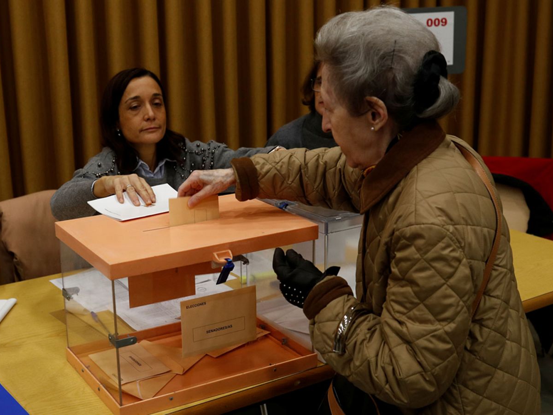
> the depth at pixel column 486, row 209? Use m. Leave out the unit.
1.59
> How far into the scene is the orange lid of ballot box at column 181, row 239, counting from the camera? Use m. Leave out the unit.
1.82
> What's the depth of pixel column 490, row 313 in this frame? Use m. Leave out the unit.
1.60
